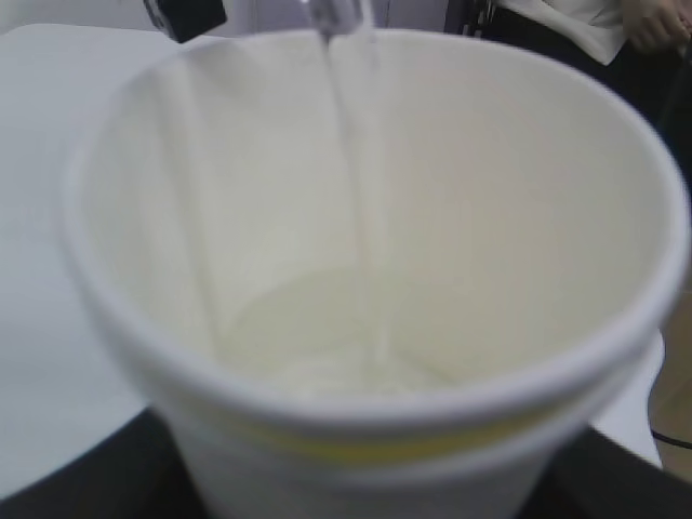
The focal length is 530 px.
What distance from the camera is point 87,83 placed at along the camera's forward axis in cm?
50.5

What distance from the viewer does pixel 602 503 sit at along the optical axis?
0.063 metres

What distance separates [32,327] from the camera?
0.901 ft

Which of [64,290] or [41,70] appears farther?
[41,70]

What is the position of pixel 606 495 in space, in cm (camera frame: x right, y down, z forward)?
(3.1, 3.1, 6.5)

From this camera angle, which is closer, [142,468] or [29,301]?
[142,468]

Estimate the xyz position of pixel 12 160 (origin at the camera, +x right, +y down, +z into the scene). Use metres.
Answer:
(-0.246, -0.060, 0.395)

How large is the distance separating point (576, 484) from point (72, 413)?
9.12 inches

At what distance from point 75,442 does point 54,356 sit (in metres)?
0.053

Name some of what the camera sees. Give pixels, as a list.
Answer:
- cup (367,271)

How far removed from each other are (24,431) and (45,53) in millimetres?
461

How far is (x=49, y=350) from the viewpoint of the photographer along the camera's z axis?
10.38 inches

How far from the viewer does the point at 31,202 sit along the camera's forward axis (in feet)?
1.170

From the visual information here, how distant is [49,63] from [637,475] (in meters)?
0.612

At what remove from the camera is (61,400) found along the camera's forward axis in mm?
243

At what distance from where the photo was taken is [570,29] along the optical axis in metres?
0.941

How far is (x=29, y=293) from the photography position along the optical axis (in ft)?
0.963

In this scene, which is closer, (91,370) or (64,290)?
(91,370)
